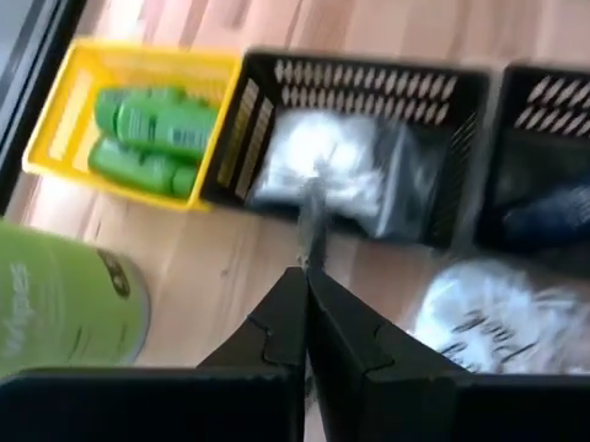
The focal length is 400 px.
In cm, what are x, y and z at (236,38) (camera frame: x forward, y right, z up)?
(34.0, -5.1, 15.7)

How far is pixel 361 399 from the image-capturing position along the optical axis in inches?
2.46

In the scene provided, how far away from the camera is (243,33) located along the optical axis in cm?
34.0

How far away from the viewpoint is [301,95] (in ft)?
0.944

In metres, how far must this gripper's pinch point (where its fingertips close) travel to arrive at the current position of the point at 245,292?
0.181

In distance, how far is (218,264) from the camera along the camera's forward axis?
29.4cm

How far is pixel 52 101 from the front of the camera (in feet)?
0.969

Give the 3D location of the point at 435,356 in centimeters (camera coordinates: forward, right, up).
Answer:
(6.3, 2.2, -2.1)

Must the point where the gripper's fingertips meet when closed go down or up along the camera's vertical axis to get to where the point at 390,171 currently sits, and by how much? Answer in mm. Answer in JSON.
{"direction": "up", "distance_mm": 51}

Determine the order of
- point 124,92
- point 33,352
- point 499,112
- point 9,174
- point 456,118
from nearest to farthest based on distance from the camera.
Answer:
point 33,352 → point 499,112 → point 456,118 → point 124,92 → point 9,174

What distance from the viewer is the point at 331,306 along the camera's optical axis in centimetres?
8.1

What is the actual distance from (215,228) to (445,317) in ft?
0.555

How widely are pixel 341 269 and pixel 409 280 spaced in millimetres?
45

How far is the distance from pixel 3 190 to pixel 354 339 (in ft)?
1.305

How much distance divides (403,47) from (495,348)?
8.58 inches

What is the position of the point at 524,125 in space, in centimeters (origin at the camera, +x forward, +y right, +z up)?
(26.6, 14.7, 6.1)

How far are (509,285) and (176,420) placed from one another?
228mm

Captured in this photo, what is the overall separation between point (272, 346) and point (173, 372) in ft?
0.101

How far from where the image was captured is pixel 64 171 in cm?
28.7

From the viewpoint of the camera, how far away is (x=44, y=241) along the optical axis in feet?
0.716

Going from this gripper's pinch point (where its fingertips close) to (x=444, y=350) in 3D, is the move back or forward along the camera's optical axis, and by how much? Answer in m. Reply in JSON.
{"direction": "forward", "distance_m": 0.118}

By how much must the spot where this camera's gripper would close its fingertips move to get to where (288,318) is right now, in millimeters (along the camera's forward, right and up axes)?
(-35, -4, 2)

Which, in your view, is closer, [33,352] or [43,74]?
[33,352]

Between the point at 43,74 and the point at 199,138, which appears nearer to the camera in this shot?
the point at 199,138

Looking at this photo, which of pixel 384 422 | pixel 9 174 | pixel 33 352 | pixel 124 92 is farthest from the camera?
pixel 9 174

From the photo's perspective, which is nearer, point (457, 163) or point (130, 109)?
point (457, 163)

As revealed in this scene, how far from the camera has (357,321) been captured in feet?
0.246
